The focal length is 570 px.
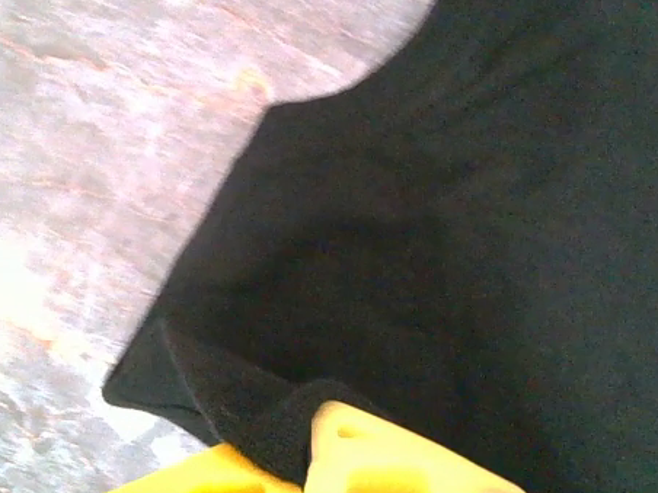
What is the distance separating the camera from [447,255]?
25.0 centimetres

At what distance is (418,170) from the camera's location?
25.2 cm

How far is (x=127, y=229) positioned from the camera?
0.842ft

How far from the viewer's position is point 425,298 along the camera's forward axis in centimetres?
25.0

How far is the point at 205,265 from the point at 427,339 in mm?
101

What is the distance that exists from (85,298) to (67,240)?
0.028m

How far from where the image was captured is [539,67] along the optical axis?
0.252m

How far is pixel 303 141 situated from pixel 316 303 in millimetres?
72

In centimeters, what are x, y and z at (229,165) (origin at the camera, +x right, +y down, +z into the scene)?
(-4.5, -3.7, 25.6)

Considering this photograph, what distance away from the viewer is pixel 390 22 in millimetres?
254

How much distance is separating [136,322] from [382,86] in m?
0.153

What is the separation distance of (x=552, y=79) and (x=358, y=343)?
0.143 meters

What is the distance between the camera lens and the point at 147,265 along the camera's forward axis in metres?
0.256

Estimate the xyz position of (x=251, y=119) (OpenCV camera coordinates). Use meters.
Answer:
(-0.035, -0.057, 0.256)

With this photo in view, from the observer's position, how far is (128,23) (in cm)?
25.8

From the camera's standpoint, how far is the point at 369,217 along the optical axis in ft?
0.822

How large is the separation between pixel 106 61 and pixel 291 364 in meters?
0.163

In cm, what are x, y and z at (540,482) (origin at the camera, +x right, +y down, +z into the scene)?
(8.6, 9.6, 24.0)
